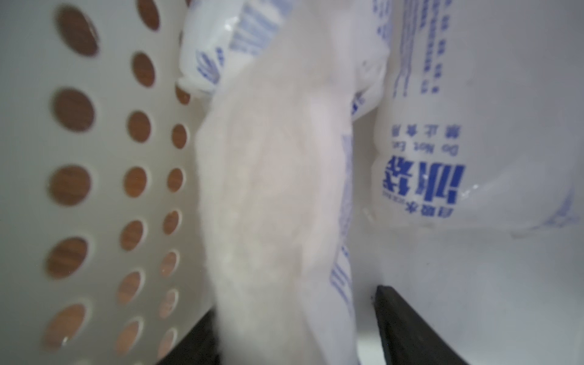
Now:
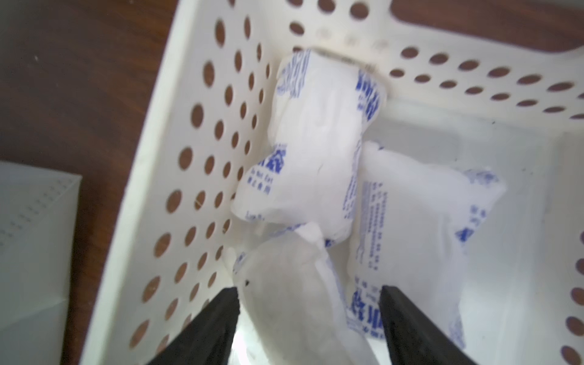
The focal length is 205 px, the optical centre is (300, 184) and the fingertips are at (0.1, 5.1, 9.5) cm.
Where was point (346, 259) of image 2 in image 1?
[373, 122]
